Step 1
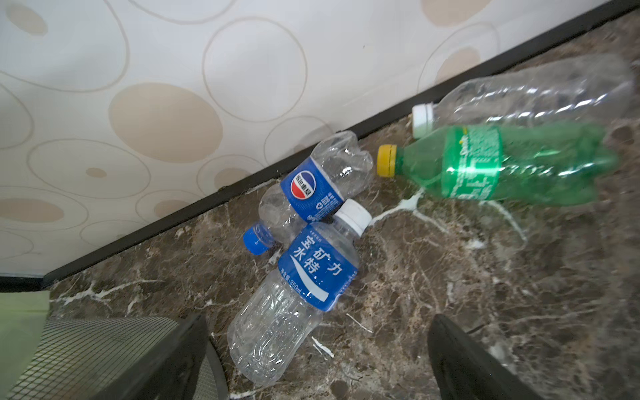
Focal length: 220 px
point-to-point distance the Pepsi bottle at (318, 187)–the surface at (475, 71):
10.0 in
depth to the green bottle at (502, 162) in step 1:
6.6 in
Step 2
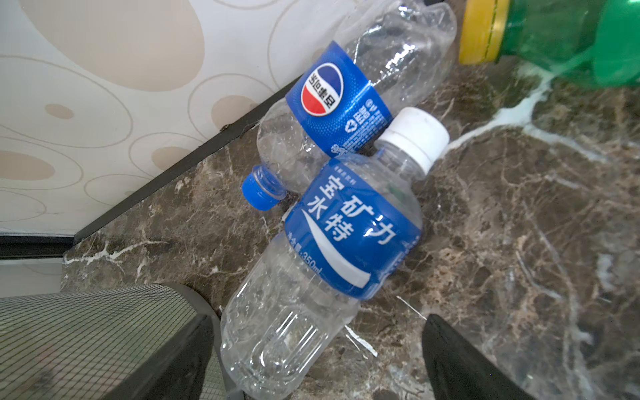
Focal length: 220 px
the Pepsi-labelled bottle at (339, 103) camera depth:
4.8 in
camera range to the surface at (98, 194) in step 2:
12.8 in
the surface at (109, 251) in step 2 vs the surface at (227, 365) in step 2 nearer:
the surface at (227, 365) in step 2
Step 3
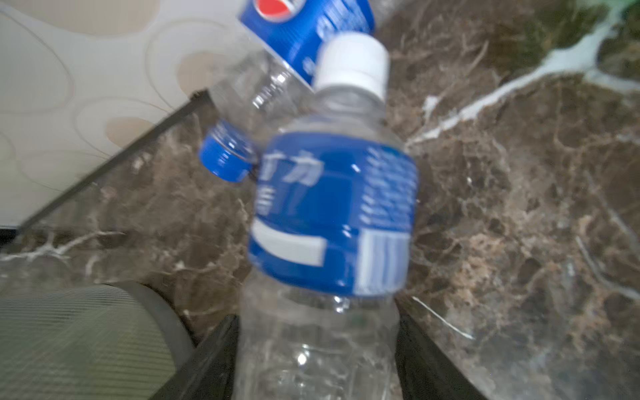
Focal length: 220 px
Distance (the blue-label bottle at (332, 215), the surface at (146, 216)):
8.1 in
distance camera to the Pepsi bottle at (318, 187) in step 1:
8.4 in
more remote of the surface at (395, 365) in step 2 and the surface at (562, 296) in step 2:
the surface at (395, 365) in step 2
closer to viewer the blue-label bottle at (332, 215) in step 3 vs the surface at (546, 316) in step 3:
the blue-label bottle at (332, 215) in step 3
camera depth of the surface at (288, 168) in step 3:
2.8 in
